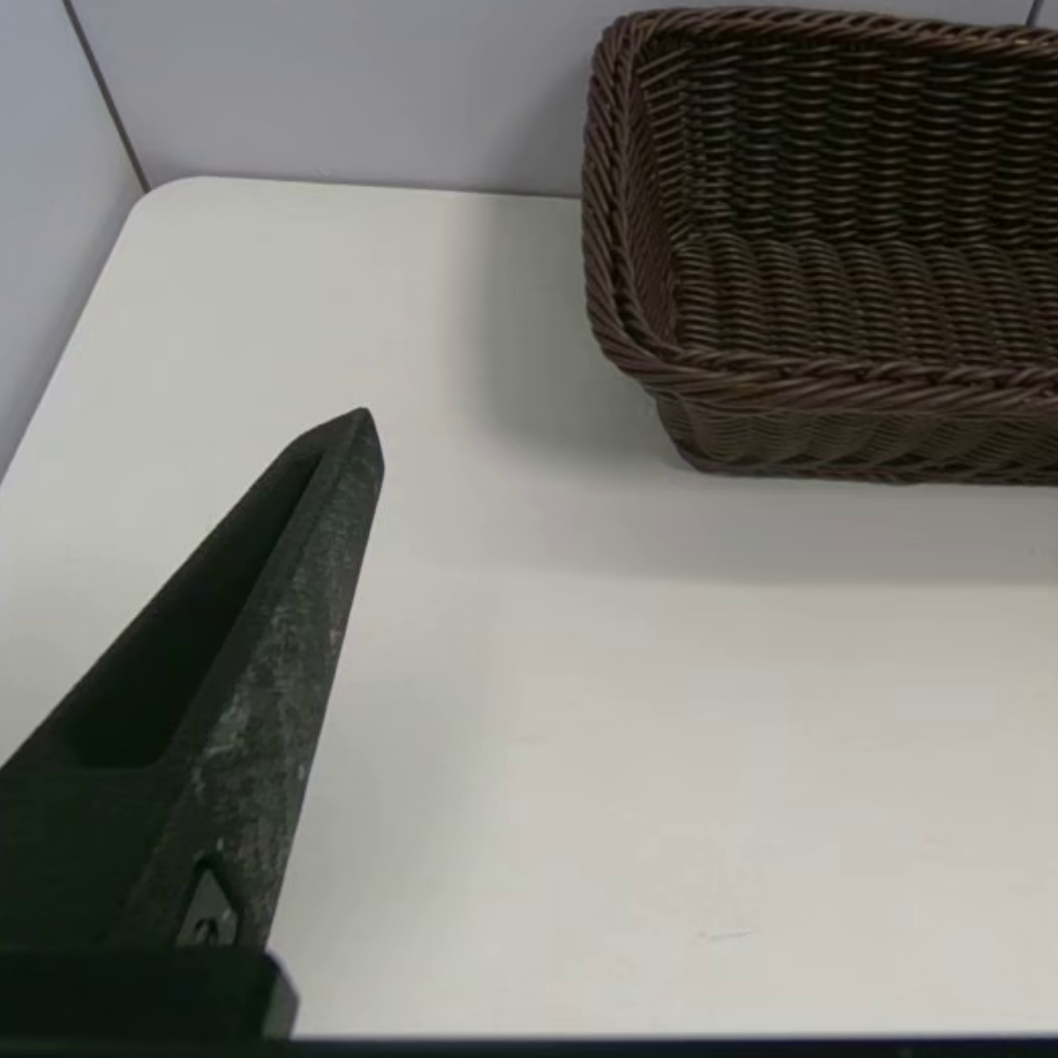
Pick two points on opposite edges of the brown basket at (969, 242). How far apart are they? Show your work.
Physical span: about 19.0 cm
Opposite edges: (1006, 481), (1029, 30)
Span in pixels = sqrt((1029 - 1006)^2 + (481 - 30)^2) = 452 px
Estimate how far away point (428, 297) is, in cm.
47.1
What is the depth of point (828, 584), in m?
0.40
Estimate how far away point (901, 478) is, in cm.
42.4
